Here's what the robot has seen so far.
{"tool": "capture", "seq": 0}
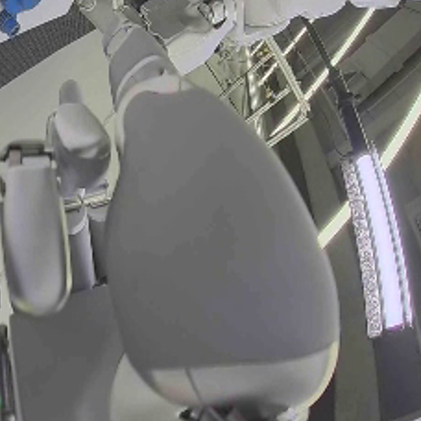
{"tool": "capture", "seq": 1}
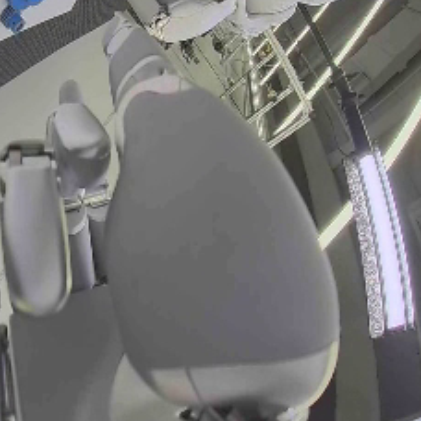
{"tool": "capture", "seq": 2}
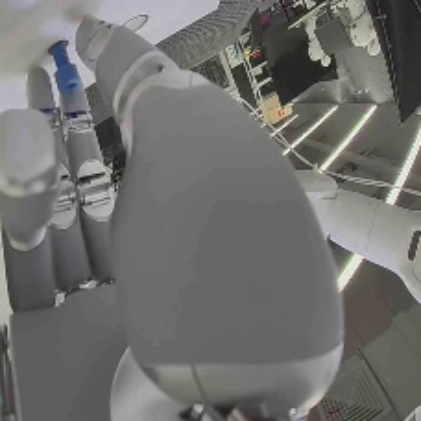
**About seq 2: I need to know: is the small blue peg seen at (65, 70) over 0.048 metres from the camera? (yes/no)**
Yes.

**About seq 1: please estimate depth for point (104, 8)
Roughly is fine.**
0.4 metres.

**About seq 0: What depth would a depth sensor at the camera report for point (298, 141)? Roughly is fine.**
2.7 metres.

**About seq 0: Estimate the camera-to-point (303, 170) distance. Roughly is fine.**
2.6 metres.

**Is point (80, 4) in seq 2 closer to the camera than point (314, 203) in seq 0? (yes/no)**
Yes.

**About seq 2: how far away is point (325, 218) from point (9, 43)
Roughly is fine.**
0.5 metres.

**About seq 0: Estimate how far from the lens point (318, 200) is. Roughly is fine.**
2.4 metres.

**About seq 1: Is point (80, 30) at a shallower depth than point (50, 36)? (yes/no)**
No.

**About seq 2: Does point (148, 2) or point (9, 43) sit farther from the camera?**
Point (148, 2).

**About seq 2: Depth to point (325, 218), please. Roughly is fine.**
0.5 metres.

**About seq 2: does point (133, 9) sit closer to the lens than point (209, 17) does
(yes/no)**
Yes.

